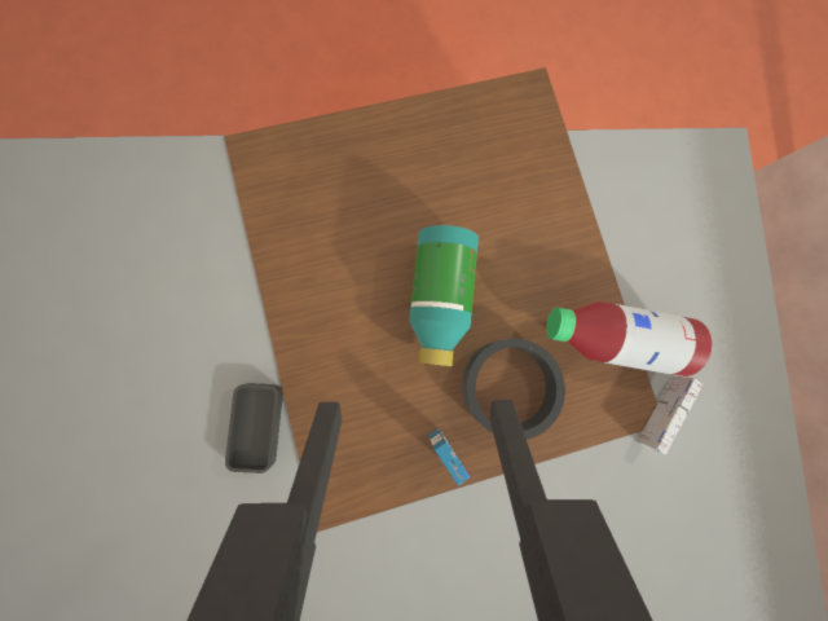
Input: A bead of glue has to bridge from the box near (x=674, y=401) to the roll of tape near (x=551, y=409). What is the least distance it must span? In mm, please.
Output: 94
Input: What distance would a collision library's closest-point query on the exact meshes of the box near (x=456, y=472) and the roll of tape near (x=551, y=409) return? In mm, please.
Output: 34
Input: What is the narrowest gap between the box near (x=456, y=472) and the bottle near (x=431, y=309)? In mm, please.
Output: 61
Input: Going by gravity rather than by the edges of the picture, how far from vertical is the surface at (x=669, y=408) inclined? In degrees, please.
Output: 1
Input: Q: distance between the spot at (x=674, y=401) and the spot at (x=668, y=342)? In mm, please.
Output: 75
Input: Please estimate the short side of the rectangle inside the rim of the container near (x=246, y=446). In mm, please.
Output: 35
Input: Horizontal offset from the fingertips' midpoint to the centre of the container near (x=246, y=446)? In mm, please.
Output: 146
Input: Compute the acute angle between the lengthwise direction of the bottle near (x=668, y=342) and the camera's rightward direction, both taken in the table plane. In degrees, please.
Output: 10
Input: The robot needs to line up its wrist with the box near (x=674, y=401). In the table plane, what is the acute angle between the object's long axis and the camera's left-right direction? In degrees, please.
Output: 56
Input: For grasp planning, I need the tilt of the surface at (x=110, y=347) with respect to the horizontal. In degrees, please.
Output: 0
